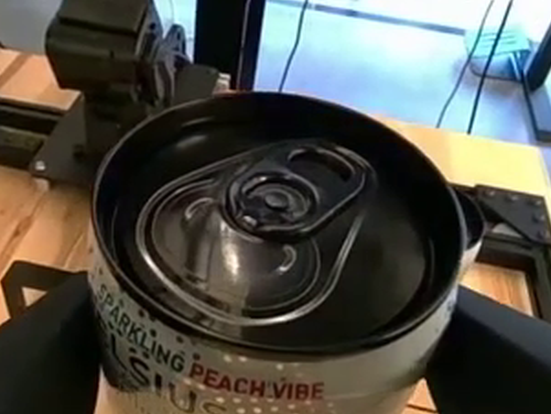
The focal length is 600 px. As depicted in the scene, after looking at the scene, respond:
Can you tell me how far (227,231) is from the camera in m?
0.088

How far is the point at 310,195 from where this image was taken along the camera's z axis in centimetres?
9.5

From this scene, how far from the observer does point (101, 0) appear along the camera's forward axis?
41.7 cm

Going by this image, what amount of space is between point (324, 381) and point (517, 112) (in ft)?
8.028

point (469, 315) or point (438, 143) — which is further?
point (438, 143)

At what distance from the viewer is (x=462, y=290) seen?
0.331 feet

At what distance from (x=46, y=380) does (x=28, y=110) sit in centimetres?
53.8

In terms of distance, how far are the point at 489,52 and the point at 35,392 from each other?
279.4 centimetres

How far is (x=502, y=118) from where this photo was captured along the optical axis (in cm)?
227.4

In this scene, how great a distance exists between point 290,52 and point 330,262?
2393mm

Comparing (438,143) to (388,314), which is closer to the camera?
(388,314)

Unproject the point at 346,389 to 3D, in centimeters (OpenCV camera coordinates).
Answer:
(0.9, 2.4, 7.9)

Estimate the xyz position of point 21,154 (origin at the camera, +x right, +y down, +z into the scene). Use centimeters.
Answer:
(-22.8, -4.7, 51.2)

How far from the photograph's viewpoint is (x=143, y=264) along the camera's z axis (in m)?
0.084

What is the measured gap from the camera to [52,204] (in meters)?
0.495

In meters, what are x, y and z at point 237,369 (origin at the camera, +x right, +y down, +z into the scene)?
(-0.005, 0.020, 0.074)

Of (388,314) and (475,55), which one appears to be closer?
(388,314)

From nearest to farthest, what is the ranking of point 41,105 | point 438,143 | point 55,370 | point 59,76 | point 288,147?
1. point 55,370
2. point 288,147
3. point 59,76
4. point 41,105
5. point 438,143

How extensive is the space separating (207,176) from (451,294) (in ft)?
0.133

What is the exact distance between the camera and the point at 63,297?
89mm

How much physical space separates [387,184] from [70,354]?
57mm

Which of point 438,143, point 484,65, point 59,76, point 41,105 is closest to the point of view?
point 59,76

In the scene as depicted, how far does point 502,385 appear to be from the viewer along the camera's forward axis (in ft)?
0.271
